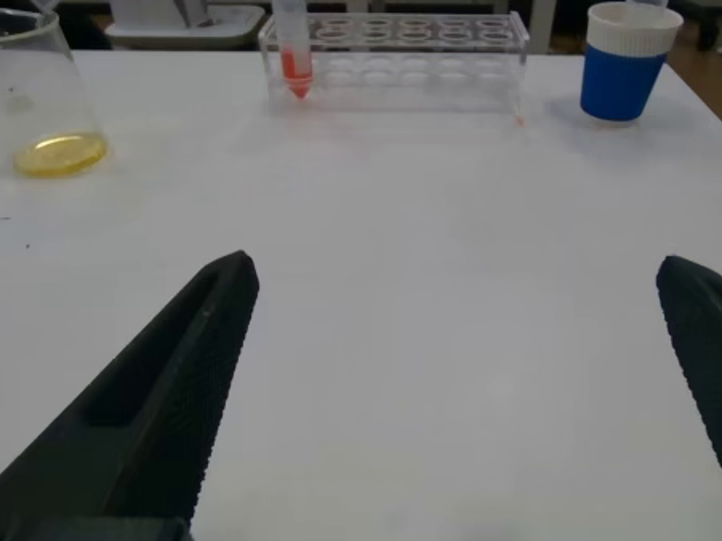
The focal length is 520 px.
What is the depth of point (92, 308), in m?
0.314
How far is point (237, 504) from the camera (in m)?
0.229
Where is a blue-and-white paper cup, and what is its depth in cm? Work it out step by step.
Position in the image: (631, 29)
Opposite edges: (586, 59), (662, 65)
Size in pixels = sqrt((662 - 586)^2 + (65 - 59)^2) = 76 px
Real size: about 6.5 cm
Distance = focal length * real size / size in pixels = 520 * 6.5 / 76 = 44.5 cm
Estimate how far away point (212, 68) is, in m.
0.590
